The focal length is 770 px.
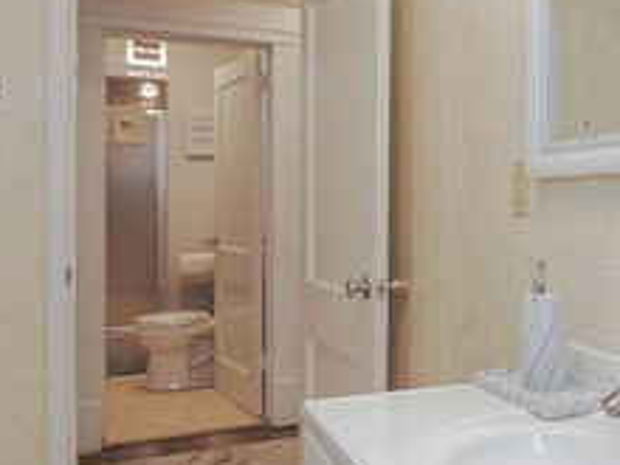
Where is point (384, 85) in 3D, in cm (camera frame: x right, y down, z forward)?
(21, -40, 212)

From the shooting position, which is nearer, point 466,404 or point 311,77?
point 466,404

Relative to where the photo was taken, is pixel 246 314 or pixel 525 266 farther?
pixel 246 314

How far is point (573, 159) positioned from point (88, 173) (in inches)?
119

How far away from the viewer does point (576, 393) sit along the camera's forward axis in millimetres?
1236

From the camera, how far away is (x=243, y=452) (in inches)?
149

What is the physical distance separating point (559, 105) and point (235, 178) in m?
3.38

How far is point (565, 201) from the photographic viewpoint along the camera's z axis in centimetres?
142

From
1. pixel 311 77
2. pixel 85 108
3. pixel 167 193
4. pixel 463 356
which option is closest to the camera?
pixel 463 356

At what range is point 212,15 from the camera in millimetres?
3883

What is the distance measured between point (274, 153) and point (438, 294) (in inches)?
85.6

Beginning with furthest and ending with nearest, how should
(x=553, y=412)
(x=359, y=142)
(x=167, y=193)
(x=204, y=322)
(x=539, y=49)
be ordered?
(x=167, y=193)
(x=204, y=322)
(x=359, y=142)
(x=539, y=49)
(x=553, y=412)

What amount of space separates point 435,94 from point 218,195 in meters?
3.11

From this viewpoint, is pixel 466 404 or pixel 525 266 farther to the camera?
pixel 525 266

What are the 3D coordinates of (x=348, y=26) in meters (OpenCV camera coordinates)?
(0.13, -0.64, 2.41)

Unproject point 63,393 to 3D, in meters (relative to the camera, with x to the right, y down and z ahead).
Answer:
(-0.75, 0.51, 2.85)

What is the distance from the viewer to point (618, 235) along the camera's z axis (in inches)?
48.7

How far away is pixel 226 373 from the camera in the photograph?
4.80m

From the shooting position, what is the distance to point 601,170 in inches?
48.7

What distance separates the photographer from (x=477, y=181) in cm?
181

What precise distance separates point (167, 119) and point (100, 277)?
2339 millimetres

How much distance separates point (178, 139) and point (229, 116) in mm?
1391

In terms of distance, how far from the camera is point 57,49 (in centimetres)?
277
